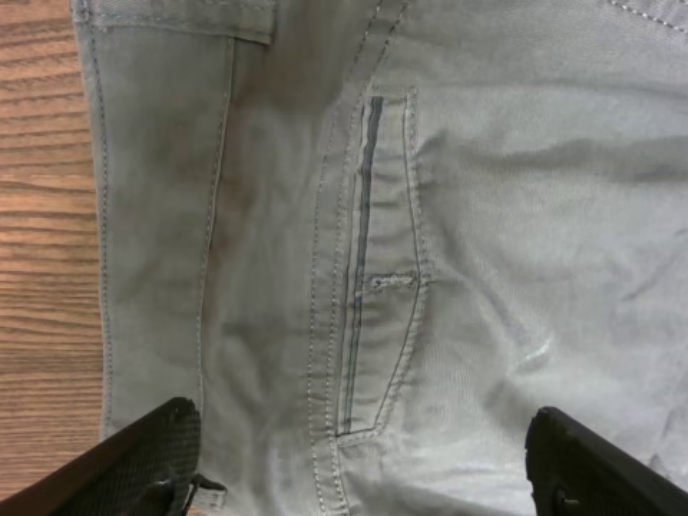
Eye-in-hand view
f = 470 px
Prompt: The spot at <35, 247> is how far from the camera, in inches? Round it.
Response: 7 in

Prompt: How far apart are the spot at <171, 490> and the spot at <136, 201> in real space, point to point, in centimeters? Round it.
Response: 11 cm

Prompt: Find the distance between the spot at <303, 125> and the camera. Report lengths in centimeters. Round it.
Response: 16 cm

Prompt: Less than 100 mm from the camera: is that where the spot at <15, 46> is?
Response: no

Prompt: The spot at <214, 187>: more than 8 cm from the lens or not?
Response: yes

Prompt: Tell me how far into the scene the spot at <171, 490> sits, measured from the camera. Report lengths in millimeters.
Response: 88 mm

